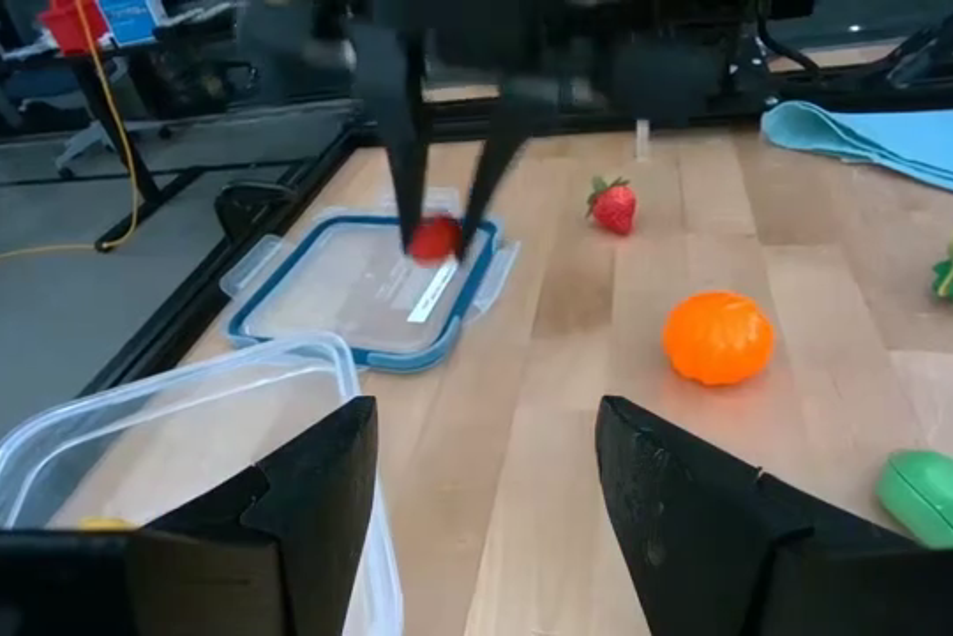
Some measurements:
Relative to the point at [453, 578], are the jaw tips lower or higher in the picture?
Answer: Higher
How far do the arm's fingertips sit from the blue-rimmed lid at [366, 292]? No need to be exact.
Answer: About 313 mm
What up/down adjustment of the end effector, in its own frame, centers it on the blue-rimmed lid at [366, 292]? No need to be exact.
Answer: Down 65 mm
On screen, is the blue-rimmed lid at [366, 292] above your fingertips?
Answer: Yes
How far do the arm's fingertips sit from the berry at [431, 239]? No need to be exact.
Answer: About 158 mm
